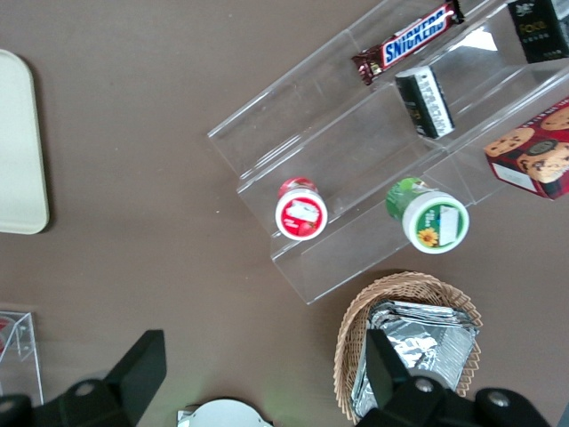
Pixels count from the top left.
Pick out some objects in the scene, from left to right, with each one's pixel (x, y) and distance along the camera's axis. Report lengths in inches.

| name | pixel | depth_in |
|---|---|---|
| red white plastic container | [7, 325] | 22.5 |
| clear acrylic display stand | [20, 374] | 24.8 |
| white plastic tray | [23, 197] | 20.8 |
| red white plastic container | [301, 214] | 14.3 |
| clear acrylic display stand | [319, 121] | 19.7 |
| wicker basket | [404, 286] | 21.4 |
| small black box | [422, 97] | 14.1 |
| green white plastic container | [432, 220] | 11.9 |
| silver foil package | [436, 342] | 20.8 |
| red cookie box | [532, 157] | 11.8 |
| small black box | [543, 35] | 13.8 |

